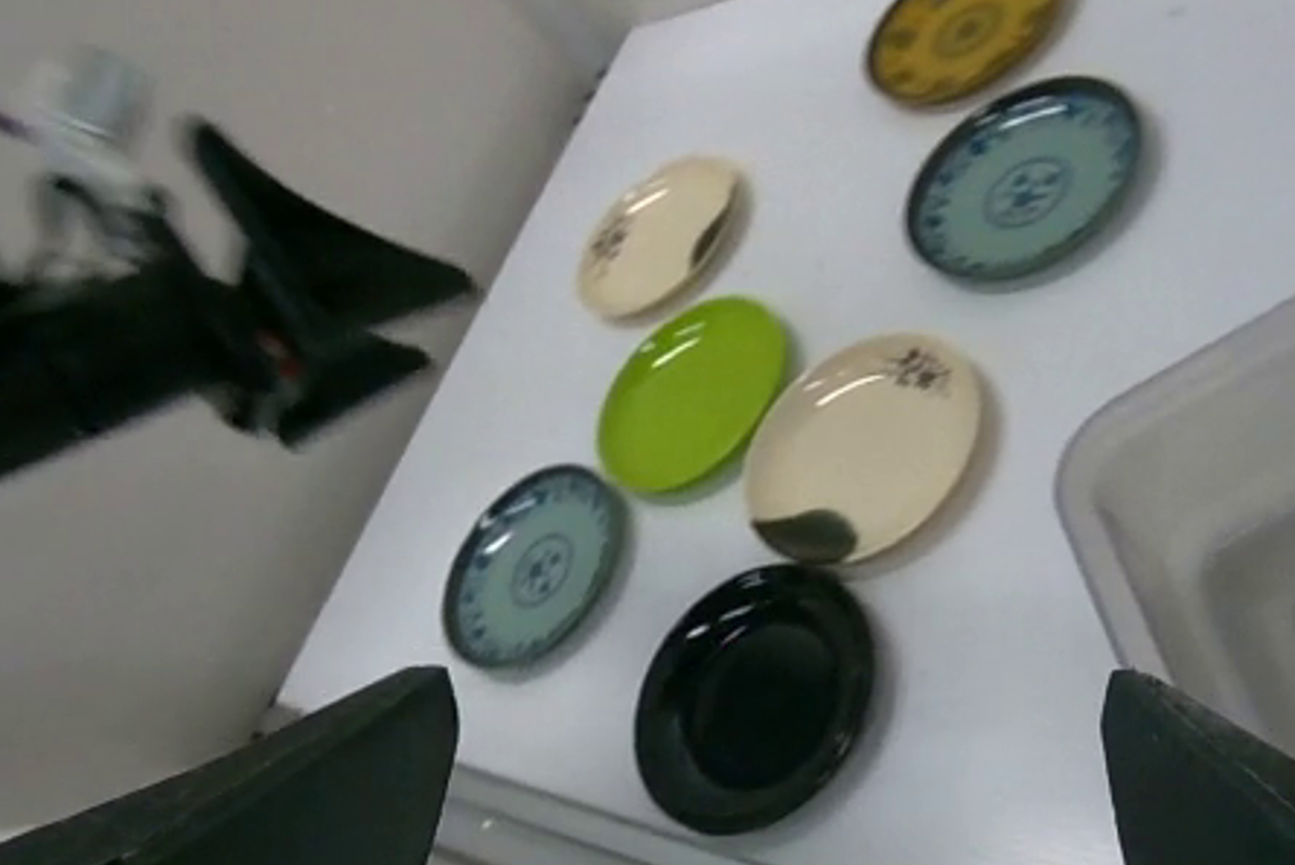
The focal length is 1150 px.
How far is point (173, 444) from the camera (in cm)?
85.5
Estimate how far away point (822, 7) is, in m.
0.919
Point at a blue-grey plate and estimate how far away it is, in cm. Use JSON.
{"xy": [536, 563], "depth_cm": 77.0}
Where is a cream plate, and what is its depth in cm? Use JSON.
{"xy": [859, 452], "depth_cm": 65.6}
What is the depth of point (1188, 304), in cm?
58.4
